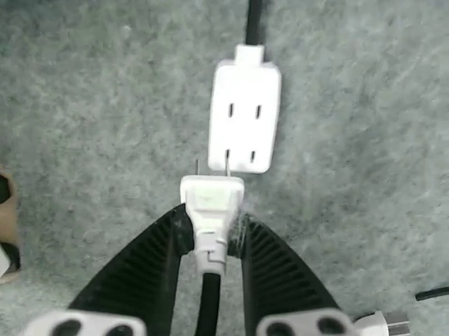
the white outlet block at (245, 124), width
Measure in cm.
approx. 3.3cm
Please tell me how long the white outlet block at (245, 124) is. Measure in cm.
approx. 6.2cm
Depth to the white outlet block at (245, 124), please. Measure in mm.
approx. 156mm
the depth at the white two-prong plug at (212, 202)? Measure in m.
approx. 0.123m
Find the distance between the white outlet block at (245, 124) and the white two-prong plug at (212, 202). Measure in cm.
approx. 5.0cm
